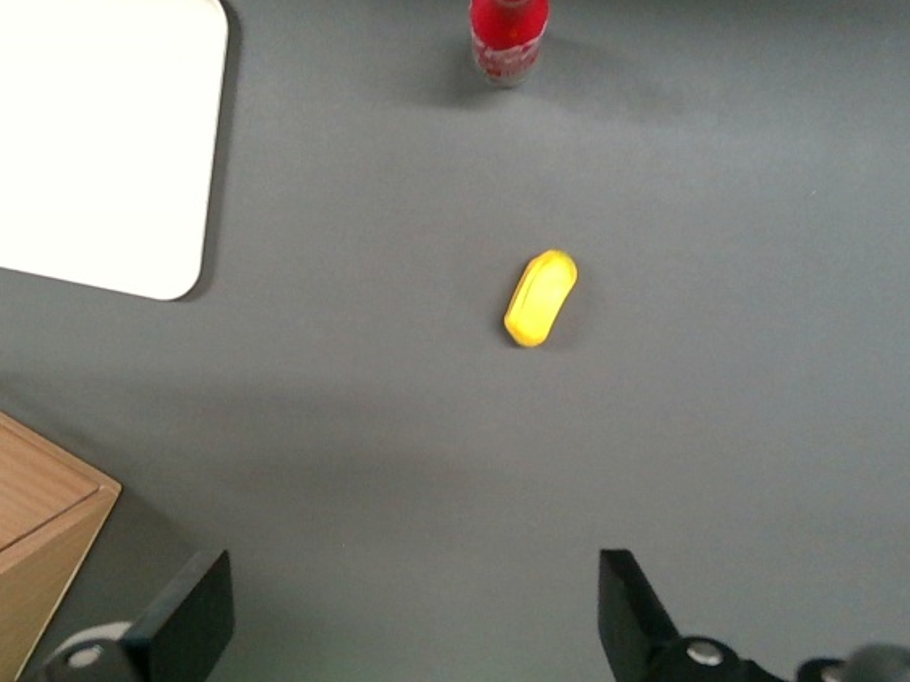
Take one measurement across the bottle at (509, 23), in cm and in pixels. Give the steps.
Real size ≈ 4.8 cm
Edges: (471, 23), (547, 23)
Apparent size = 547 - 471 = 76 px
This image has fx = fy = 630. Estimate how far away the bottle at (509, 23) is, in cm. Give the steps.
Distance = focal length × real size / apparent size = 630 × 4.8 / 76 = 39.8 cm
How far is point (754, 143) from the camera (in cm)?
51.3
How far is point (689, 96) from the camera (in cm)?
50.8
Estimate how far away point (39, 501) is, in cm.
52.3
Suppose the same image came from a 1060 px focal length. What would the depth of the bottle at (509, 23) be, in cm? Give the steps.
Distance = focal length × real size / apparent size = 1060 × 4.8 / 76 = 66.9 cm
